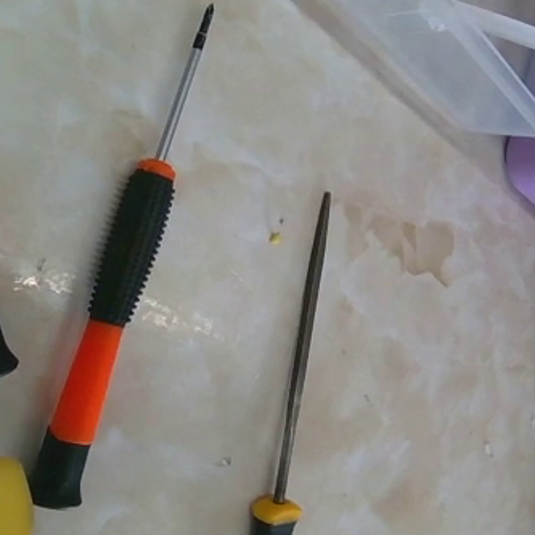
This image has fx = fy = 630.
Q1. If you ran np.fliplr on the photo, which side would the smaller orange-and-black-handled screwdriver at (110, 309) appear on, right or left?
A1. Right.

Q2. Imagine looking back at the camera from the far side of the scene. Would the long thin-shafted yellow-and-black-handled screwdriver at (293, 404) be on your right or left compared to the smaller orange-and-black-handled screwdriver at (110, 309)?
A2. Left.

